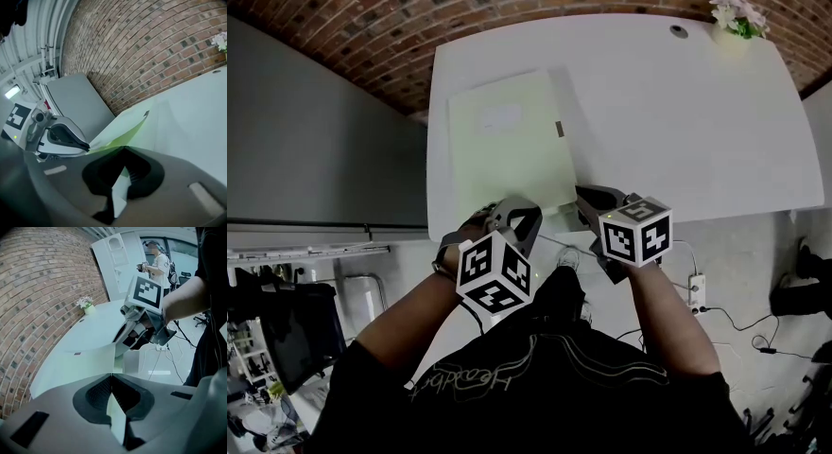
| depth reading for the spot at (100, 58) | 0.610 meters. |
| lens-to-spot at (184, 104) distance | 0.164 meters. |
| farther item, the spot at (80, 104) vs the spot at (64, 120) | The spot at (80, 104). |
| camera range to the spot at (70, 79) | 0.693 meters. |
| the spot at (77, 117) depth | 0.648 meters. |
